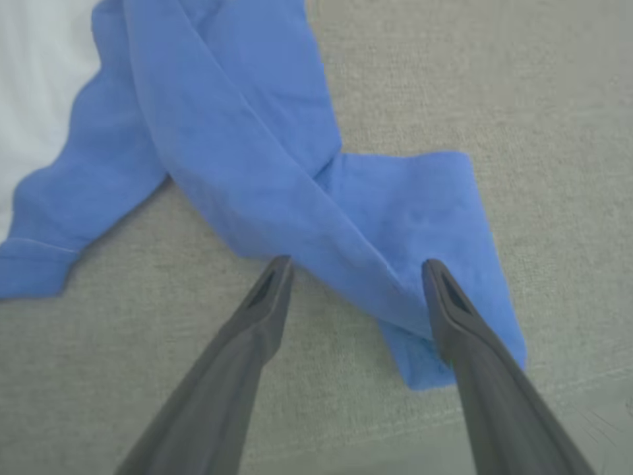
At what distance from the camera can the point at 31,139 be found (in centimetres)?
15.6

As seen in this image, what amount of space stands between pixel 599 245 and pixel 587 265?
1.5cm

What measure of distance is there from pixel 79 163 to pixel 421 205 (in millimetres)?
151

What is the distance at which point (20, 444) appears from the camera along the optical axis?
137 mm

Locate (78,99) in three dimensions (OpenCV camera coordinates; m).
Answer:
(-0.109, -0.063, 0.155)

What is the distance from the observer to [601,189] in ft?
0.574

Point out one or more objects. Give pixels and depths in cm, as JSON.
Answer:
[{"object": "blue sleeve", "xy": [384, 217], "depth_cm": 14.6}]

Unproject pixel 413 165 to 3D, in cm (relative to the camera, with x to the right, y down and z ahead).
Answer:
(4.8, -3.5, 15.7)

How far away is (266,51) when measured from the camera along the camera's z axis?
0.147 metres

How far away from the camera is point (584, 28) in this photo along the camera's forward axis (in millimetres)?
211

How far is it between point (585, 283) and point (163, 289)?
0.698ft

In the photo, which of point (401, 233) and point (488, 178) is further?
point (488, 178)

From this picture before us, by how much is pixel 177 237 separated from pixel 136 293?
0.029m

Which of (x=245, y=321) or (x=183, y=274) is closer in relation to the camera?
(x=245, y=321)

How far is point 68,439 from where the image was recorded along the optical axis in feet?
0.450

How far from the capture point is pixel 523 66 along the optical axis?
19.6 centimetres

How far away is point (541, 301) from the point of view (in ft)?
0.523

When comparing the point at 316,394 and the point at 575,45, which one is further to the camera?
the point at 575,45
